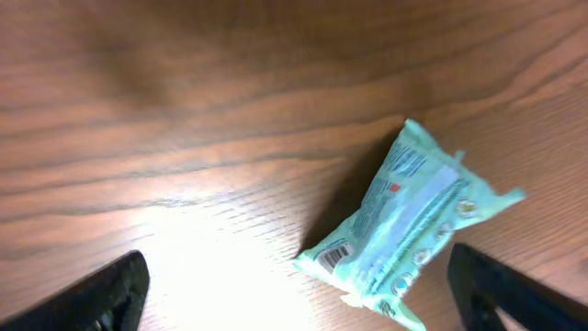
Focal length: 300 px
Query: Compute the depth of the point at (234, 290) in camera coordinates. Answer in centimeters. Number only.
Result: 20.2
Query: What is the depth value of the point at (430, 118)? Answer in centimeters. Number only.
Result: 21.2
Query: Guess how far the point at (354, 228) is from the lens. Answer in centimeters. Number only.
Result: 19.0
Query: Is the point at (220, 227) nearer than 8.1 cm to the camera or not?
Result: No.
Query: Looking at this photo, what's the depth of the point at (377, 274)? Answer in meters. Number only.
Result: 0.157
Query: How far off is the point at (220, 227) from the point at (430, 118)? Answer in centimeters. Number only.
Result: 16.3
